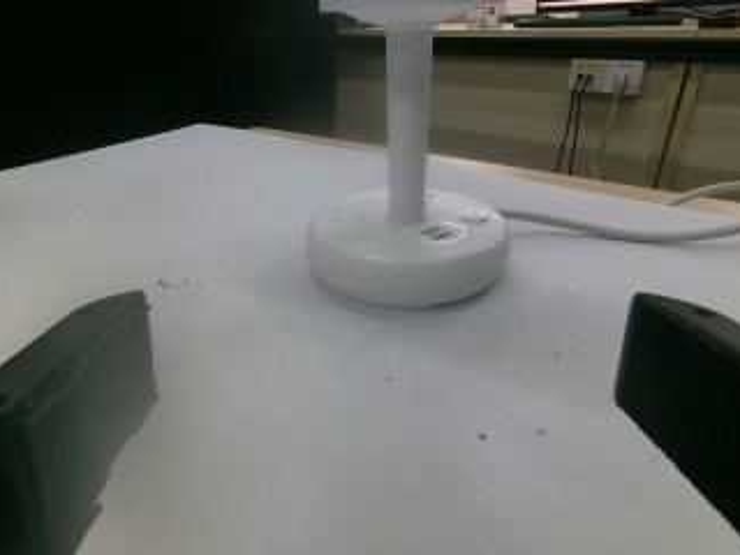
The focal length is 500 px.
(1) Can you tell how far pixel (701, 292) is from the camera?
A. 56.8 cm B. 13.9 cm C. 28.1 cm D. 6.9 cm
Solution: C
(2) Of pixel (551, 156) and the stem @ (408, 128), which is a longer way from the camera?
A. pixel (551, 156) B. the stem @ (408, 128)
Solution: A
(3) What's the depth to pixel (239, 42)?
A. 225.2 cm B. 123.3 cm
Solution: B
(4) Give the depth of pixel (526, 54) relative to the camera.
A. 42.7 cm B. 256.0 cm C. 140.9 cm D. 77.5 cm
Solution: C
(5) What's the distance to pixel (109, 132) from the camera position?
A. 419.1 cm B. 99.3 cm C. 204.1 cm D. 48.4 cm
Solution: B
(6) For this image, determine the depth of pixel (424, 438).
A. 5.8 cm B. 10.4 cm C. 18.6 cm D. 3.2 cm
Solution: C
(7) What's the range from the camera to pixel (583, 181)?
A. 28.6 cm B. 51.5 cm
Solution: B
